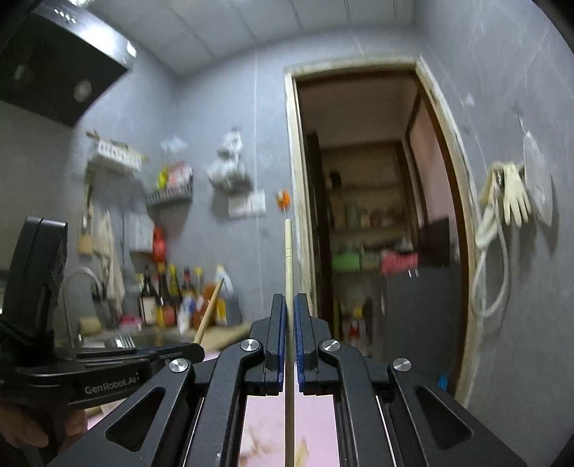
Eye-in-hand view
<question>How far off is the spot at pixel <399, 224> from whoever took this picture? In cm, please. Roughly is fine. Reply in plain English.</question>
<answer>It's 195 cm away.</answer>
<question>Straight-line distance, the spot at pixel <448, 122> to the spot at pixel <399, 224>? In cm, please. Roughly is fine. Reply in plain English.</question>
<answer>Roughly 133 cm.</answer>
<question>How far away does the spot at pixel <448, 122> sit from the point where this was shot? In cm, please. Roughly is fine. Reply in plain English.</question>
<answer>It's 73 cm away.</answer>
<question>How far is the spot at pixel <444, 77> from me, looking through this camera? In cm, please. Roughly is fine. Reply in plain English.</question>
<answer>The depth is 73 cm.</answer>
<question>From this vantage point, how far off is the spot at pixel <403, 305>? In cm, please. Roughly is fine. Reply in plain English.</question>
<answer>Roughly 104 cm from the viewpoint.</answer>
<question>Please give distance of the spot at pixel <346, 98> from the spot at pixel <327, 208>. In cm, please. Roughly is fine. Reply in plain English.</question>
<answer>I get 105 cm.</answer>
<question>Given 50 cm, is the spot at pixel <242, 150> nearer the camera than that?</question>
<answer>no</answer>
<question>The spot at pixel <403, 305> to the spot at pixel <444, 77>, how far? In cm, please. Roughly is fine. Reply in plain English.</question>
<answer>About 120 cm.</answer>
